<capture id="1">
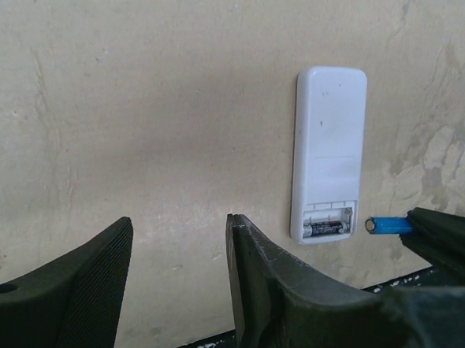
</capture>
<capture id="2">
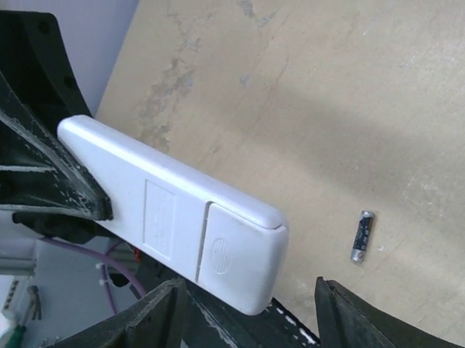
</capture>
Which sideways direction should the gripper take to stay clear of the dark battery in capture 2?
left
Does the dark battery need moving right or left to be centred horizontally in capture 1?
left
